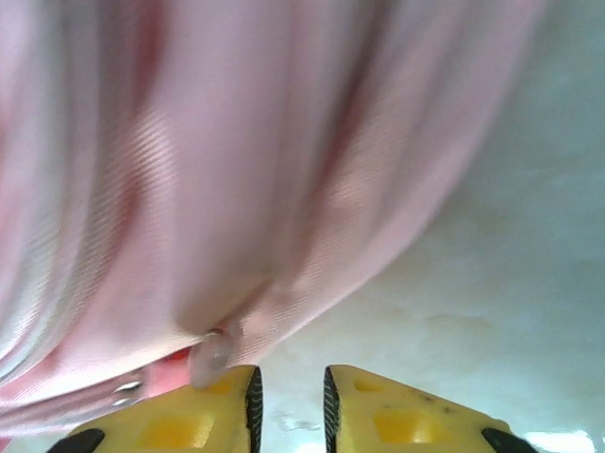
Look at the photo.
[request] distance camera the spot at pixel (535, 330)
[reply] About 0.119 m.
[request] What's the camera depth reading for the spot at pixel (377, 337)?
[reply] I'd estimate 0.139 m.
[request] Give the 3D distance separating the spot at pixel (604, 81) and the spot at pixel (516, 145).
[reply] They're about 0.025 m apart.
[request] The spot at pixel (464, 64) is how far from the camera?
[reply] Its depth is about 0.114 m.
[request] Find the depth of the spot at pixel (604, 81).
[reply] Around 0.109 m.
